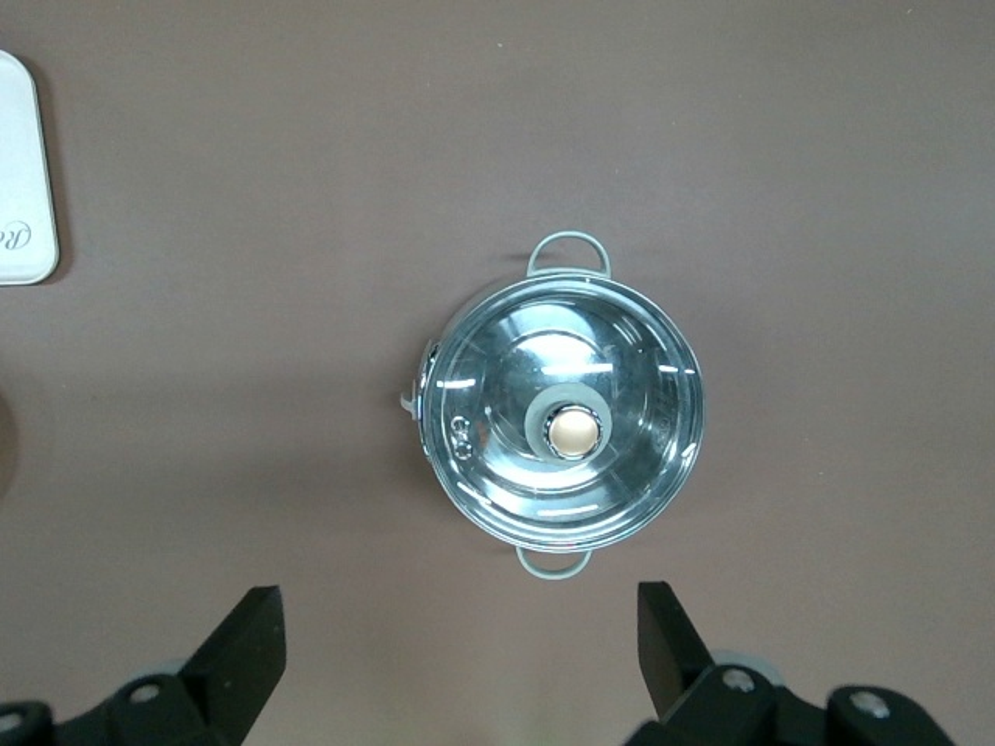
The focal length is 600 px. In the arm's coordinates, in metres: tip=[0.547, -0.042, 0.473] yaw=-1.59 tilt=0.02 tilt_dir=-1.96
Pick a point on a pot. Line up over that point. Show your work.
Pot: at (565, 428)
Going straight down, the gripper lands at: (479, 386)
Offset right in the image ≈ 0.070 m
Offset up in the image ≈ -0.024 m
Image right, in the arm's axes = (cos(yaw), sin(yaw)) = (cos(-1.59), sin(-1.59)) = (-0.019, -1.000)
Image up, in the arm's axes = (-sin(yaw), cos(yaw)) = (1.000, -0.019)
Move = offset right × image right + offset up × image up = 0.070 × (-0.019, -1.000) + (-0.024) × (1.000, -0.019) = (-0.025, -0.070) m
Target = tip + move = (0.547, -0.042) + (-0.025, -0.070) = (0.522, -0.112) m
Distance to move = √((-0.025)² + (-0.070)²) = 0.074 m
Lined up before moving (within 0.02 m)? 0.074 ≥ 0.02, so no
